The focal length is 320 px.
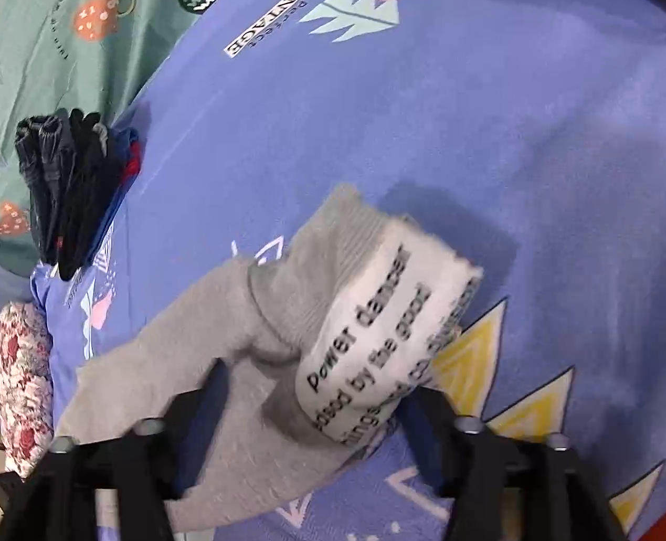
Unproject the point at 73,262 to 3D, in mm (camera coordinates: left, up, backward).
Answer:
(470, 19, -449)

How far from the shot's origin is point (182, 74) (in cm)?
42.7

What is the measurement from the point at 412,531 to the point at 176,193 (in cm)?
37.8

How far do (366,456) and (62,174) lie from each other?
53.7 centimetres

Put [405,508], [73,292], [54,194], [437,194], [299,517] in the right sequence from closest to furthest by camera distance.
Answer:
[405,508]
[299,517]
[437,194]
[54,194]
[73,292]

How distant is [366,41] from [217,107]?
20.8 centimetres

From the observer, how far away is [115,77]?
1.520 ft

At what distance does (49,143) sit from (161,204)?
0.231 metres

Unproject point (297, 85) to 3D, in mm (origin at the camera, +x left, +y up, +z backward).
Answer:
(30, 173, -266)

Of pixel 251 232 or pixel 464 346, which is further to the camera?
pixel 251 232

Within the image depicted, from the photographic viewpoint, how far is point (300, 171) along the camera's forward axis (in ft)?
0.722

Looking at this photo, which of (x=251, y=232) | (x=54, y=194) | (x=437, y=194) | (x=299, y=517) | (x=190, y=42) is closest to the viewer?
(x=299, y=517)

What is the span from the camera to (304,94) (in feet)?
0.829

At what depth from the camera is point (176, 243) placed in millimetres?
302

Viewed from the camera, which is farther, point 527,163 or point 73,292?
point 73,292

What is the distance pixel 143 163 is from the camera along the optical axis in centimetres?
43.0

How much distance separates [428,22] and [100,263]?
581 mm

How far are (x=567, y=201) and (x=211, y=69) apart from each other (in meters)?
0.475

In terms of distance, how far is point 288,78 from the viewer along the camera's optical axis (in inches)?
10.99

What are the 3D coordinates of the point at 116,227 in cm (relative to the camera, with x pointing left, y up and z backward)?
(35.6, 7.5, -44.4)

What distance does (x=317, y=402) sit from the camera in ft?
0.333

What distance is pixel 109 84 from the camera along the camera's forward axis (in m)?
0.463

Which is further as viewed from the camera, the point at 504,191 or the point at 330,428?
the point at 504,191
